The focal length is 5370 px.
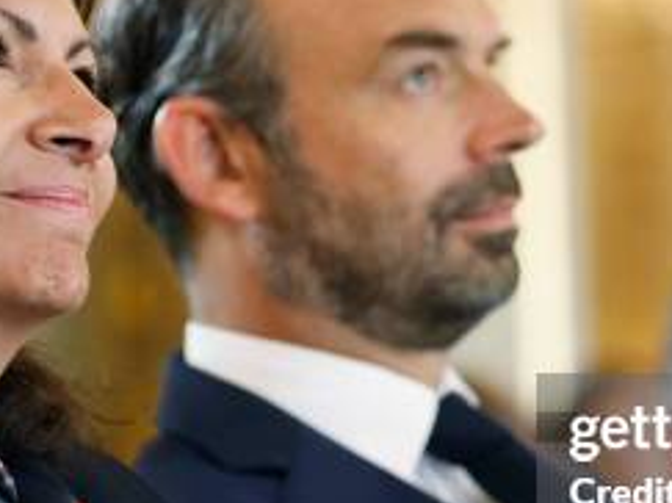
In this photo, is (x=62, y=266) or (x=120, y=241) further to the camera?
(x=120, y=241)

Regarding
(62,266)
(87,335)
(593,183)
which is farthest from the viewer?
(593,183)

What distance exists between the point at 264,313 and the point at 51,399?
2.36 feet

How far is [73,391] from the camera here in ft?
13.6

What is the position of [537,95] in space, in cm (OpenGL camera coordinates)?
(48, 37, -1286)

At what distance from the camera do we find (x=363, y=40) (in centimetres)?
463

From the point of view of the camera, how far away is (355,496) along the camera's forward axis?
4429 mm

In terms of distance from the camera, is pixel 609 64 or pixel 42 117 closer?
pixel 42 117

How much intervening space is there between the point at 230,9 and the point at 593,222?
12.4 metres

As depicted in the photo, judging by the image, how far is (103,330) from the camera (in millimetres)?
11934

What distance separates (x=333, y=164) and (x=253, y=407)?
222 millimetres

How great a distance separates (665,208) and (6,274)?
13851 millimetres

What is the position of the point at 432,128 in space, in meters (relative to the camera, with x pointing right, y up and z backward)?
(0.08, 0.10, -4.58)

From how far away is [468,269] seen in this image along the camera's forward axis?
453 centimetres

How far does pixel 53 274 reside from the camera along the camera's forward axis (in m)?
3.45

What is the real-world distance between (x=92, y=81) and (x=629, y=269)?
43.5 ft

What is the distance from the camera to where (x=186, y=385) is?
4653 mm

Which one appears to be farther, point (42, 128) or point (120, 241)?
point (120, 241)

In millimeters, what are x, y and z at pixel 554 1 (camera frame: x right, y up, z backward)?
(516, 591, -12678)

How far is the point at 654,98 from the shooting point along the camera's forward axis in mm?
17509

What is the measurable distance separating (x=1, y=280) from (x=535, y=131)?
3.97 ft

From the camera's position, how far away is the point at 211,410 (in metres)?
4.58

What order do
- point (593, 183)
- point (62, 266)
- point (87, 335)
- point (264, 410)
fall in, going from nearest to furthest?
point (62, 266) → point (264, 410) → point (87, 335) → point (593, 183)
